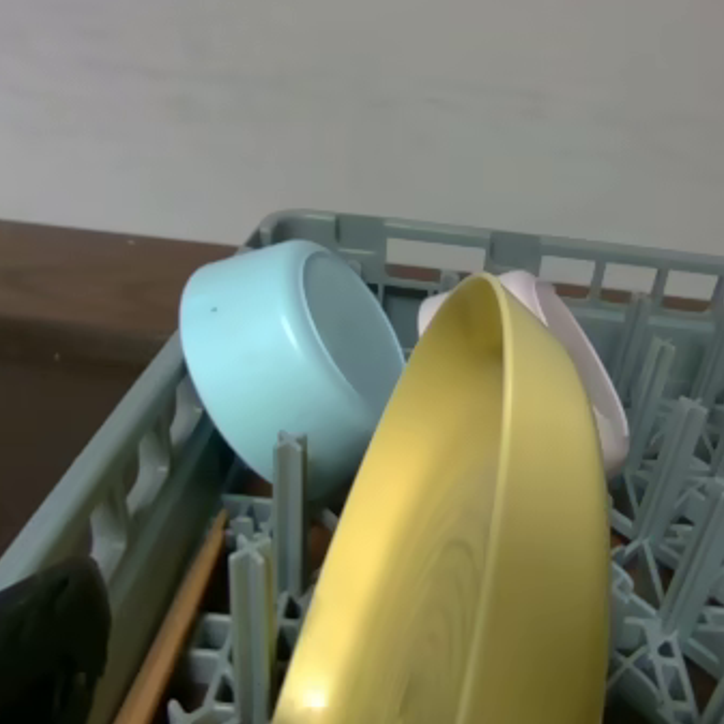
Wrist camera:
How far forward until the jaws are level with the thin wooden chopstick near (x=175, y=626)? roughly 12.0 cm
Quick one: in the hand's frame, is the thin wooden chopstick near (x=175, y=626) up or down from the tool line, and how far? 12.1 cm down
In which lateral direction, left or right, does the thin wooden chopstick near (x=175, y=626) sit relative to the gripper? left
